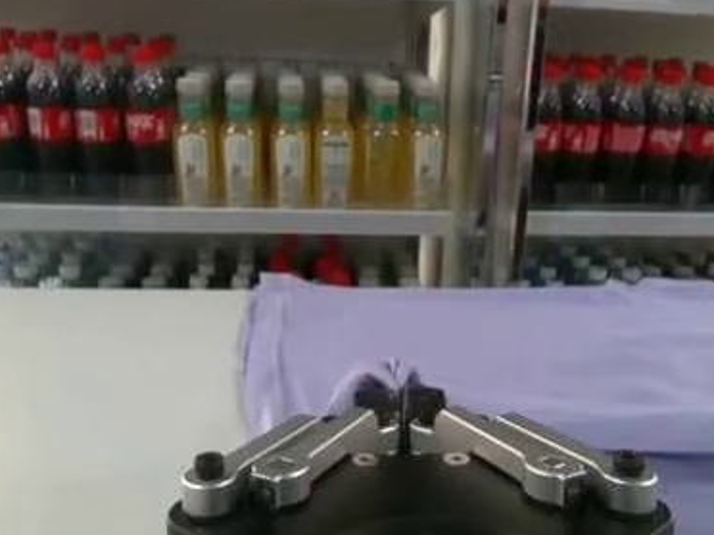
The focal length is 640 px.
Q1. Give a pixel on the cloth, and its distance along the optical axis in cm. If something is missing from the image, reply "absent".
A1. (607, 361), 37.3 cm

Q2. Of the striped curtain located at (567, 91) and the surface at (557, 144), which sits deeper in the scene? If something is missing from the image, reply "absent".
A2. absent

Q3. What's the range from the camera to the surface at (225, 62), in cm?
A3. 114.4

